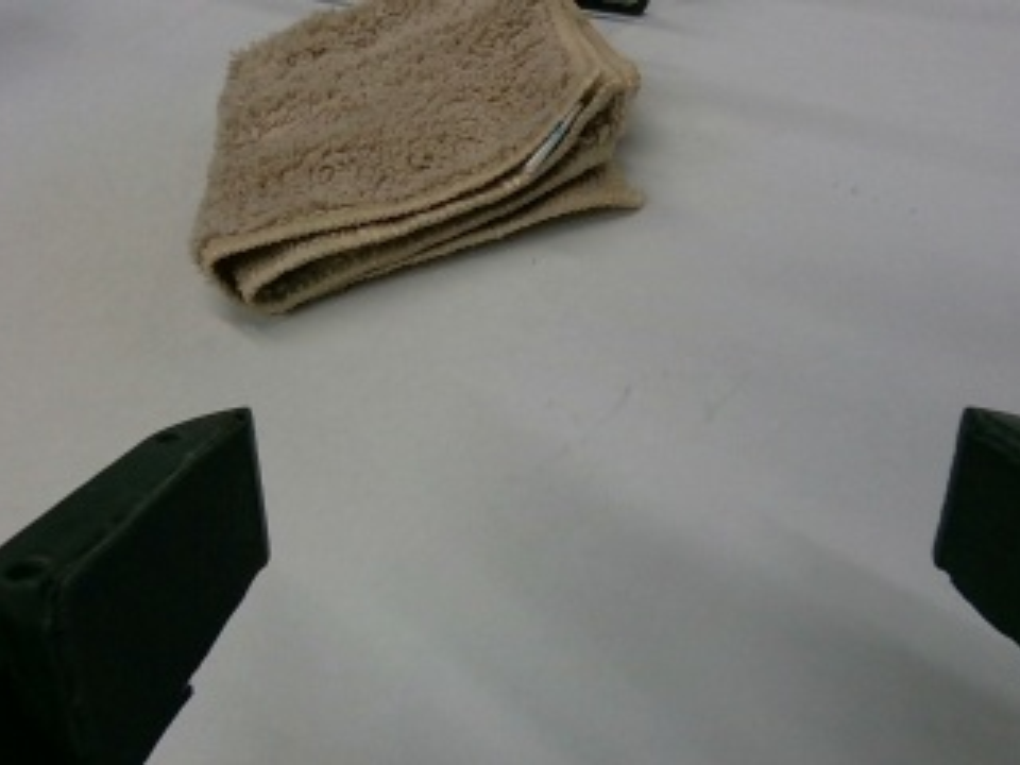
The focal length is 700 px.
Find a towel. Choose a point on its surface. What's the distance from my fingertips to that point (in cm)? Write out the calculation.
Where the fingertips would meet: pixel (589, 422), depth: about 11.2 cm
Towel: pixel (409, 135), depth: about 20.0 cm
Ahead = object depth - fingertip depth = 20.0 - 11.2 = 8.8 cm
Right of the fingertips: about -4.5 cm
Down from the fingertips: about -7.8 cm
Distance = sqrt(ahead^2 + right^2 + down^2) = sqrt(8.8^2 + (-4.5)^2 + (-7.8)^2) = 12.6 cm
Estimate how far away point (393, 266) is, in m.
0.189
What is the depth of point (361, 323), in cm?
18.7
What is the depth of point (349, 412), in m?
0.169
